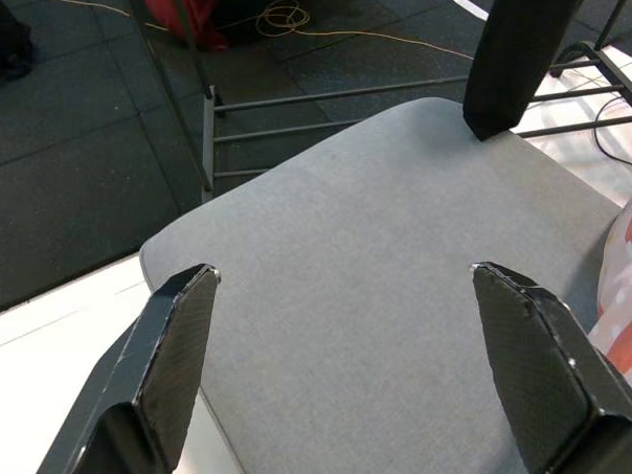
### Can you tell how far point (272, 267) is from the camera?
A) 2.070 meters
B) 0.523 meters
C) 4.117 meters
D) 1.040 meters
B

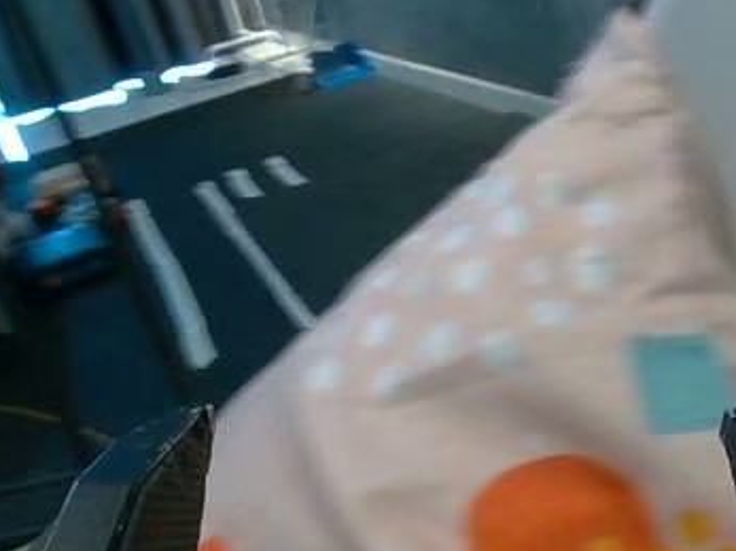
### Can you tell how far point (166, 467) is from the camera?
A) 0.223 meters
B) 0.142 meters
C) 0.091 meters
C

